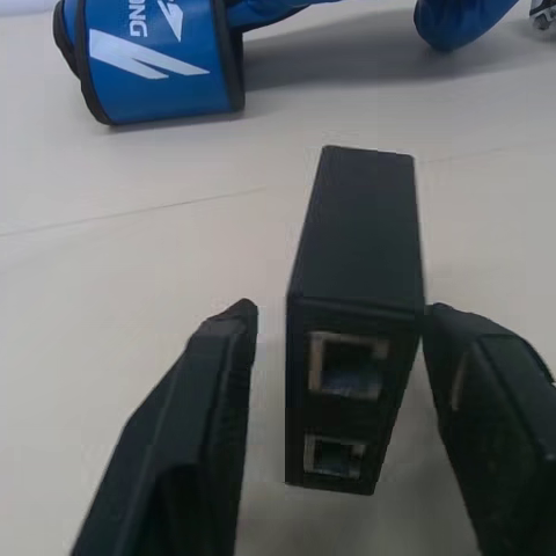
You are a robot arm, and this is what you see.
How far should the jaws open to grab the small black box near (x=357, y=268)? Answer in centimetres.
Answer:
2.1cm
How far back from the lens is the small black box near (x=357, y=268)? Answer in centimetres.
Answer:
8.0cm
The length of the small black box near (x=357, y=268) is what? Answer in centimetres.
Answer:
7.8cm
